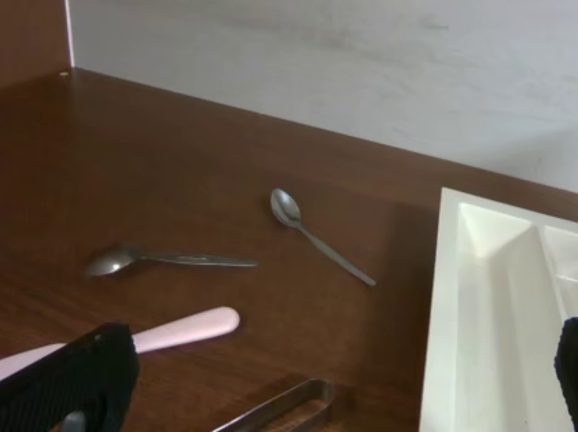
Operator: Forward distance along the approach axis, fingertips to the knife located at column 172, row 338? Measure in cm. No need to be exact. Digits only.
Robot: 14
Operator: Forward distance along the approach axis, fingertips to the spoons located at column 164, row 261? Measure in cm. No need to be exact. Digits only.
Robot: 22
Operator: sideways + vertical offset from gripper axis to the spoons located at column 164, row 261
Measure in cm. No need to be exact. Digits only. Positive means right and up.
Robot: [-15, -14]
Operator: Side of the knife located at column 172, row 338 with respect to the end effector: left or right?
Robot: left
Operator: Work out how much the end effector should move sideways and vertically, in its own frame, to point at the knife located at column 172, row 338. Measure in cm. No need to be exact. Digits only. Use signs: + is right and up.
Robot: [-12, -14]
